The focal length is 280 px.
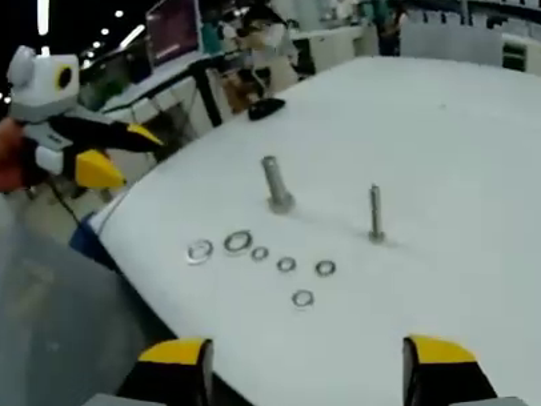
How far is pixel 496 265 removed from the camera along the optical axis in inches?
7.43

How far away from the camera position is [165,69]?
0.828 m

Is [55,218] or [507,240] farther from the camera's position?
[55,218]

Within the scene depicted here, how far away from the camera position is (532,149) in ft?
0.968

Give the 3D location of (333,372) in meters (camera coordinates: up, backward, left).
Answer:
(-0.121, -0.172, -0.043)

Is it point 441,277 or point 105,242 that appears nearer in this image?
point 441,277

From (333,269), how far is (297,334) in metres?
0.072

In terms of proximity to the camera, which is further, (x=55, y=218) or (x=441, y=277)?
(x=55, y=218)

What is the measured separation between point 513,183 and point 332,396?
32.6cm

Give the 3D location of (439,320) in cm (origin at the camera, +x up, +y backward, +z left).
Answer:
(-9.0, -17.5, -12.8)

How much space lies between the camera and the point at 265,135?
1.851 feet

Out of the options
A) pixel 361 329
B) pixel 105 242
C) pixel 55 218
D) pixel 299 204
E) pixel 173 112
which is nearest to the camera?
pixel 361 329

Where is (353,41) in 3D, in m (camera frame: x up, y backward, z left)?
(1.990, -2.942, -0.968)

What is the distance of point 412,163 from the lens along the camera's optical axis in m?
0.348

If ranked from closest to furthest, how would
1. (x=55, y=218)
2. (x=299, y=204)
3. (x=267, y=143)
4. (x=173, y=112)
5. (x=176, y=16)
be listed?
(x=299, y=204), (x=267, y=143), (x=176, y=16), (x=173, y=112), (x=55, y=218)

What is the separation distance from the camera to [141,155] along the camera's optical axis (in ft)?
6.812

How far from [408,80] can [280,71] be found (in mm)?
1728

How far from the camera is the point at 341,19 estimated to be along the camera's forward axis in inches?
126.64

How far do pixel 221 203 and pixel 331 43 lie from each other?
9.974 feet

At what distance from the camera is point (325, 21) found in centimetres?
354.7

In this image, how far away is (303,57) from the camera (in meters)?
3.078

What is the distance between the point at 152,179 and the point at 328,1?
4185 mm
